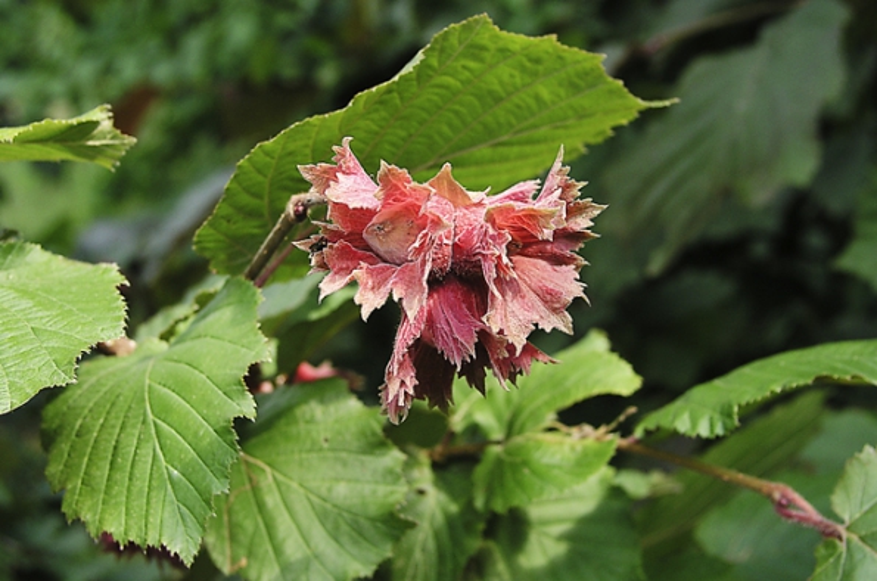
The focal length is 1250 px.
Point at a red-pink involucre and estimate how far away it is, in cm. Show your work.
Pixel: (451, 267)
Edges: (304, 241), (584, 297)
Span in the image = sqrt((584 - 304)^2 + (297 - 241)^2) = 286 px
True span: about 5.1 cm
Distance = focal length * true span / span in the image = 1250 * 5.1 / 286 = 22.3 cm
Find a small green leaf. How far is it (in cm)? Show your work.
Pixel: (435, 127)
Edges: (196, 238), (599, 70)
Span in the image = sqrt((599 - 196)^2 + (238 - 70)^2) = 437 px
True span: about 9.5 cm
Distance = focal length * true span / span in the image = 1250 * 9.5 / 437 = 27.2 cm
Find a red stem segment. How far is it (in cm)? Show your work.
Pixel: (759, 485)
Edges: (621, 441), (845, 533)
Span in the image = sqrt((845 - 621)^2 + (533 - 441)^2) = 242 px
True span: about 5.4 cm
Distance = focal length * true span / span in the image = 1250 * 5.4 / 242 = 27.9 cm
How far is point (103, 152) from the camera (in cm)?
27.3
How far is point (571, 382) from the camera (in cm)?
31.7
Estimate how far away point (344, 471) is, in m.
0.27
